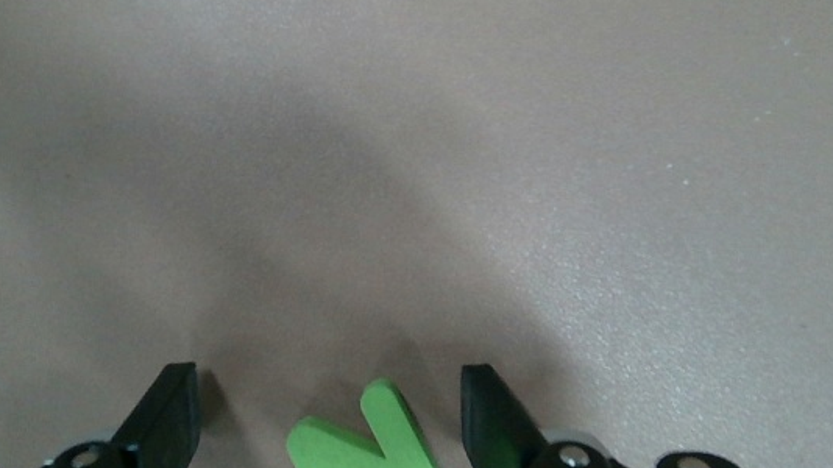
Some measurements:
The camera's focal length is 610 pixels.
Shift needed to aim at the green letter, excluding any forward motion? I need it in metres.
right by 0.003 m, down by 0.009 m

